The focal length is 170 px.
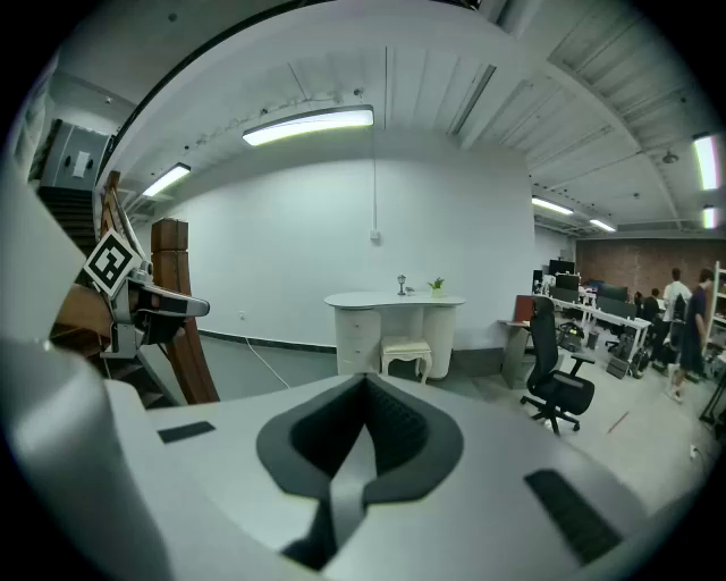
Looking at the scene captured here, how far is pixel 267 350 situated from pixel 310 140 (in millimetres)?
2708

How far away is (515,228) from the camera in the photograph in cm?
161.4

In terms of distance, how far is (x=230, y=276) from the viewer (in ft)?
6.50

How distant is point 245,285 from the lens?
6.480 ft

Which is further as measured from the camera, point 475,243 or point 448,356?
point 475,243

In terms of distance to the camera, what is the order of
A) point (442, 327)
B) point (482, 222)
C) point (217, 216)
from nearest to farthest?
point (442, 327)
point (482, 222)
point (217, 216)

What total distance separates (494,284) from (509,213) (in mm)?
883

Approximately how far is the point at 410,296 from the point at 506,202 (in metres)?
1.70

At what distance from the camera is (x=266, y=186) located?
1.77 metres

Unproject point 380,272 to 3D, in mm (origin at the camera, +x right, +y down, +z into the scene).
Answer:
(164, -175, 1807)

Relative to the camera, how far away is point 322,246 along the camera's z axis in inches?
71.40

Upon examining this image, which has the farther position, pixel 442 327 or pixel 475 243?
pixel 475 243

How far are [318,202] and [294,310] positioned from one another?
4.185 feet

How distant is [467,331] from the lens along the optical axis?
184.7 centimetres

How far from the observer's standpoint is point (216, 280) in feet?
6.63

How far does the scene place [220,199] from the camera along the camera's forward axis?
1.84m

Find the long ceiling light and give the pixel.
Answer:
(310,125)

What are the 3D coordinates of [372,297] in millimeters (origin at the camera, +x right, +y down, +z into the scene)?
(65, 75, 1491)
